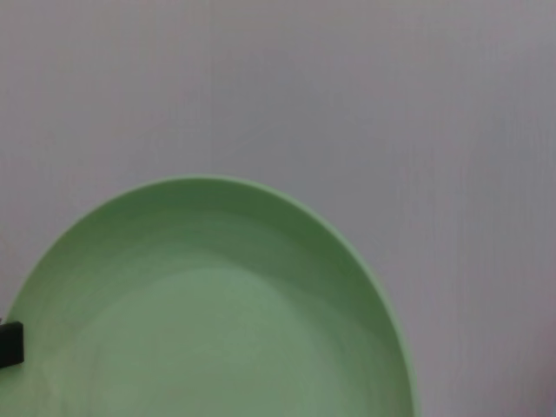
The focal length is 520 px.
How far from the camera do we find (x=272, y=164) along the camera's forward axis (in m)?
0.32

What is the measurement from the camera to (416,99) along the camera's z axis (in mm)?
308

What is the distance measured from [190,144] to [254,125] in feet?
0.14

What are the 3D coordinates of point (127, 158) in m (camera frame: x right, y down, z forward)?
(-0.099, -0.032, 0.332)

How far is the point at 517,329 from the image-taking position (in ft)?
0.96

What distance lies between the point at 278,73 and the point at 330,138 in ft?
0.17

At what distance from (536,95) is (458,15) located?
0.06 metres

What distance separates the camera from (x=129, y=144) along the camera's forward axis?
333 mm

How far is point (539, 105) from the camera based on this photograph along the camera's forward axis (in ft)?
0.97

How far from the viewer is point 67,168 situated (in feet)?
1.11

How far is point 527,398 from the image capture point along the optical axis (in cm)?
28.7

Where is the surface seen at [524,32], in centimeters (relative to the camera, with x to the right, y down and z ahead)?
(13.6, -10.0, 30.0)

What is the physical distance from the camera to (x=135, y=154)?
33.2 cm

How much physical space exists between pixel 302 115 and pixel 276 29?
56 mm

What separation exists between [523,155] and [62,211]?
0.912 feet

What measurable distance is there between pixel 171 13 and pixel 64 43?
0.07 m

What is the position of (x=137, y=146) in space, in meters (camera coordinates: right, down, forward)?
(-0.092, -0.040, 0.332)

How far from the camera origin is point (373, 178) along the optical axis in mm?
308
